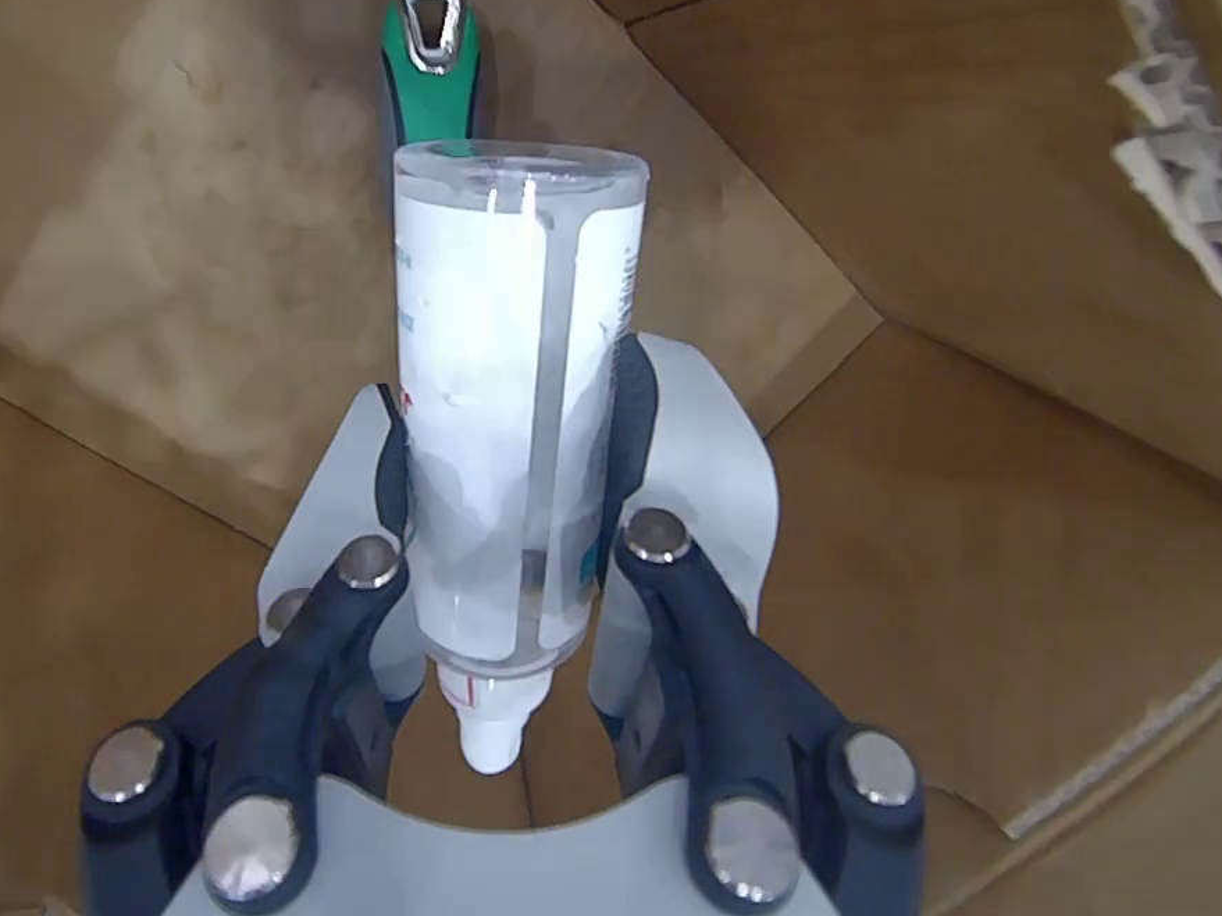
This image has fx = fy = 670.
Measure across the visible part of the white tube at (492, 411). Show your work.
True size ~ 3.3 cm
Edges: (403, 411), (609, 411)
Size in pixels = 609 - 403 = 206 px
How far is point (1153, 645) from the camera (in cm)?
13.6
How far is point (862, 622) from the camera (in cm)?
18.9
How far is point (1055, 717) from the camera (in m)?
0.143
